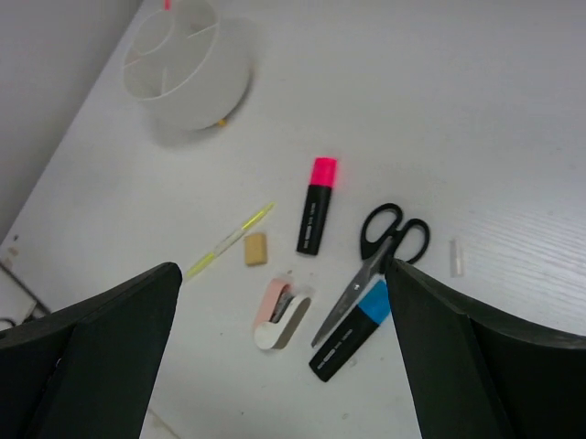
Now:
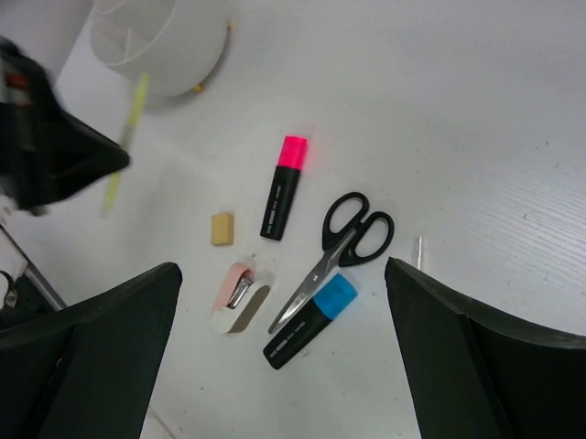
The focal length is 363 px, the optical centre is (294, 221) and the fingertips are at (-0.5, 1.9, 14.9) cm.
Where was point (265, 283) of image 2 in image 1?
[307, 296]
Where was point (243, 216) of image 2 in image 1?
[276, 235]
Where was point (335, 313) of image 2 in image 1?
[382, 317]
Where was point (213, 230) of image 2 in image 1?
[247, 251]
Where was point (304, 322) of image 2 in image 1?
[351, 329]
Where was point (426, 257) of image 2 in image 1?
[464, 258]
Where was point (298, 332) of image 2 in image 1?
[345, 340]
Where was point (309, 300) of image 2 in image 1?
[354, 307]
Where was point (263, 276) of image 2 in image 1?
[302, 290]
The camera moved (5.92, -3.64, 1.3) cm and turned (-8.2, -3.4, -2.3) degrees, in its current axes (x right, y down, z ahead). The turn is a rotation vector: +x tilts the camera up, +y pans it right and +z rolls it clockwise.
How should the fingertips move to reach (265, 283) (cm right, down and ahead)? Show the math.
In image 1: (307, 296)
Lens distortion: small
Without the rotation = (307, 296) rotated by (8.2, 3.4, 2.3) degrees = (326, 244)
Shift in x = 326 - 265 = 61 px
Pixels from centre = 326 - 294 = 32 px
Depth = (focal length * move right - pixels from centre * move ahead) / shift = (363 * 5.92 - 32 * 1.3) / 61 = (2148.96 - 41.6) / 61 = 2107.36 / 61 = 34.5 cm
Right of the camera = (x - centre x) * depth / focal length = (265 - 294) * 34.5 / 363 = -2.8 cm
Down from the camera = (y - centre y) * depth / focal length = (283 - 221) * 34.5 / 363 = 5.9 cm
From the fingertips = (right, down, depth) - fingertips = (-2.8, 5.9, 34.5) - (-0.5, 1.9, 14.9) = (-2.3, 4.0, 19.6) cm
Between the fingers? no
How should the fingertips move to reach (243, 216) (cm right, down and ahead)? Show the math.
In image 1: (276, 235)
Lens distortion: small
Without the rotation = (276, 235) rotated by (8.2, 3.4, 2.3) degrees = (298, 183)
Shift in x = 298 - 243 = 55 px
Pixels from centre = 298 - 294 = 4 px
Depth = (focal length * move right - pixels from centre * move ahead) / shift = (363 * 5.92 - 4 * 1.3) / 55 = (2148.96 - 5.2) / 55 = 2143.76 / 55 = 39.0 cm
Right of the camera = (x - centre x) * depth / focal length = (243 - 294) * 39.0 / 363 = -5.5 cm
Down from the camera = (y - centre y) * depth / focal length = (216 - 221) * 39.0 / 363 = -0.5 cm
From the fingertips = (right, down, depth) - fingertips = (-5.5, -0.5, 39.0) - (-0.5, 1.9, 14.9) = (-5.0, -2.4, 24.1) cm
Between the fingers? no
